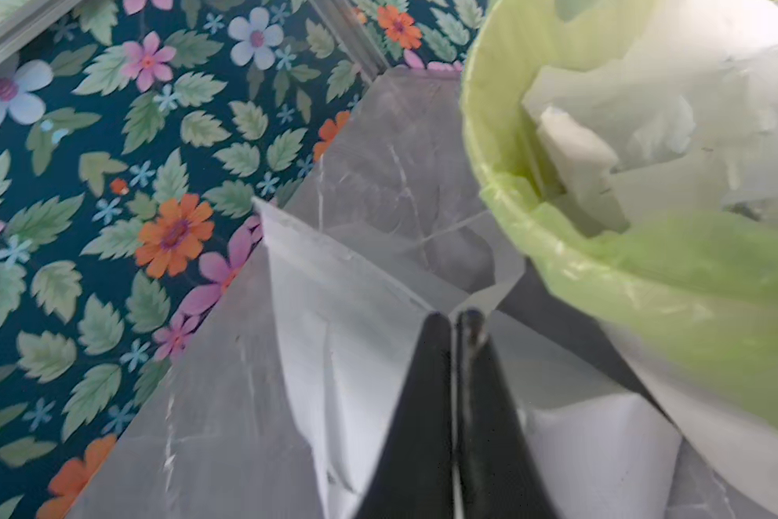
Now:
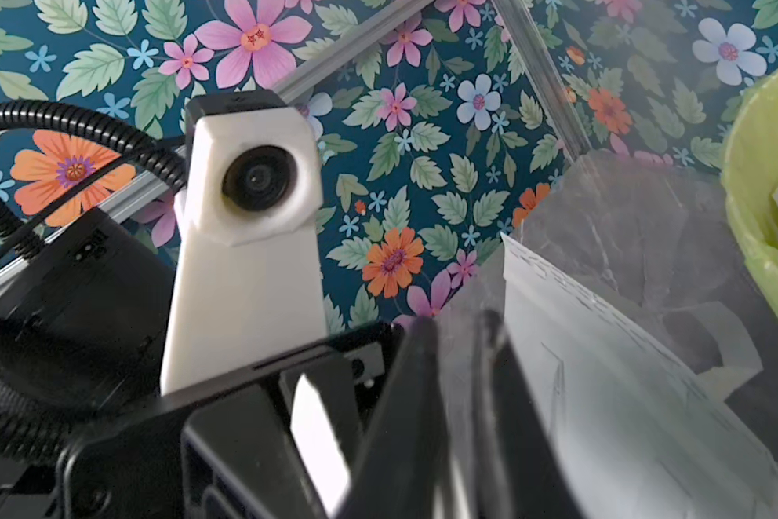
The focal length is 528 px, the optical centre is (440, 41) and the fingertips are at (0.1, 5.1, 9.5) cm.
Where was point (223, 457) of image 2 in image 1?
out of view
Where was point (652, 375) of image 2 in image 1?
[408, 325]
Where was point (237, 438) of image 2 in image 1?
out of view
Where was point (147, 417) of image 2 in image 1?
out of view
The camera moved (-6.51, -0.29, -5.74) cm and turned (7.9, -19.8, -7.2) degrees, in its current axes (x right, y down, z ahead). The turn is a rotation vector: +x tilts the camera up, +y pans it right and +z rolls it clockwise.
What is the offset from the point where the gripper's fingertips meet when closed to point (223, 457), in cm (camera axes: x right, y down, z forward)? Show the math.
Match in image 1: out of view, so can't triangulate
Depth by eye ≈ 12.8 cm
Right of the camera ≈ -5.3 cm
Down from the camera ≈ 9.5 cm
Offset = (right, down, depth) - fingertips = (-5.3, 9.5, 12.8) - (0.1, 5.1, 9.5) = (-5.4, 4.4, 3.3) cm
If I closed now, would that point be between the fingertips? no
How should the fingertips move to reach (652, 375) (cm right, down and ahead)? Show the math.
Match in image 1: (408, 325)
Lens distortion: small
With the camera's turn undone = (408, 325) rotated by (-7.9, 19.8, 7.2) degrees = (554, 443)
Shift in x = 554 - 652 = -98 px
Pixels from centre = 554 - 440 = 114 px
Depth = (focal length * move right - pixels from centre * move ahead) / shift = (528 * (-6.51) - 114 * (-5.74)) / (-98) = (-3437.28 - (-654.36)) / (-98) = -2782.92 / (-98) = 28.4 cm
Right of the camera ≈ 11.4 cm
Down from the camera ≈ 16.8 cm
Offset = (right, down, depth) - fingertips = (11.4, 16.8, 28.4) - (0.1, 5.1, 9.5) = (11.3, 11.7, 18.9) cm
If I closed now, would that point be between the fingertips? no
